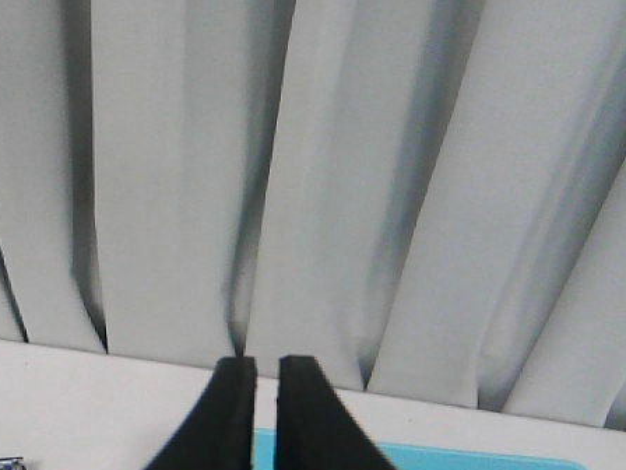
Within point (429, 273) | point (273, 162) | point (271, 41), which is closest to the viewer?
point (271, 41)

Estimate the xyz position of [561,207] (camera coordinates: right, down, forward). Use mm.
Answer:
(178, -20, 514)

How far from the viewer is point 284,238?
51.6 centimetres

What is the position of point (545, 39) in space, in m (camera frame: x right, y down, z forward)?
(0.134, -0.113, 0.414)

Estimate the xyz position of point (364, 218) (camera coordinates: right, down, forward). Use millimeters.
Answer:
(38, -12, 517)

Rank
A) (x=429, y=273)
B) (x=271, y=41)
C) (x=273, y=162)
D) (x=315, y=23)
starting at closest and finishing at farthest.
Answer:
(x=315, y=23)
(x=271, y=41)
(x=273, y=162)
(x=429, y=273)

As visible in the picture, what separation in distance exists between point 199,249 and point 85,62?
0.159m

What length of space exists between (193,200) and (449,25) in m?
0.209

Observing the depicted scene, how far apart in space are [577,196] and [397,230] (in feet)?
0.421

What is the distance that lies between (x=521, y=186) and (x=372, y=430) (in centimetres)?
25.4

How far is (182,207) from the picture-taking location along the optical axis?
50.0 cm

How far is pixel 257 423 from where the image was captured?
0.586 meters

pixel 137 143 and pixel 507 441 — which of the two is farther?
pixel 507 441

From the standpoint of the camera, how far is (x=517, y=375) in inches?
24.36

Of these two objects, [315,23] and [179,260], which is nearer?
[315,23]

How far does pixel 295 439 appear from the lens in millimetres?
88

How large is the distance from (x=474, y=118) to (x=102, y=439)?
385 millimetres

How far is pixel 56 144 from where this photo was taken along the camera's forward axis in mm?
477

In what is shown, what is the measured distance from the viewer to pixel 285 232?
1.678 feet

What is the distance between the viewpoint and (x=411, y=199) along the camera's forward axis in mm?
515

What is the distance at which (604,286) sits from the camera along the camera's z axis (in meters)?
0.526

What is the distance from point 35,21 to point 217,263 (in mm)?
217

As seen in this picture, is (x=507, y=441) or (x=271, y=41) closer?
(x=271, y=41)
